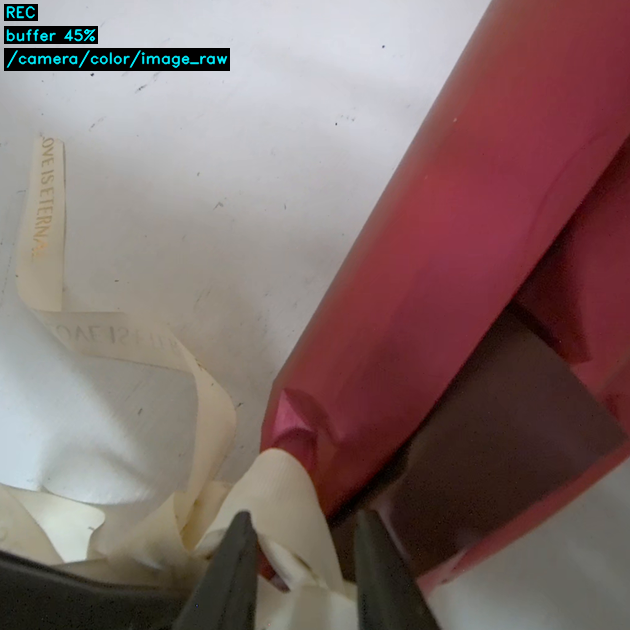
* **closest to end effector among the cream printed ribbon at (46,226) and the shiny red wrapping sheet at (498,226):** the shiny red wrapping sheet
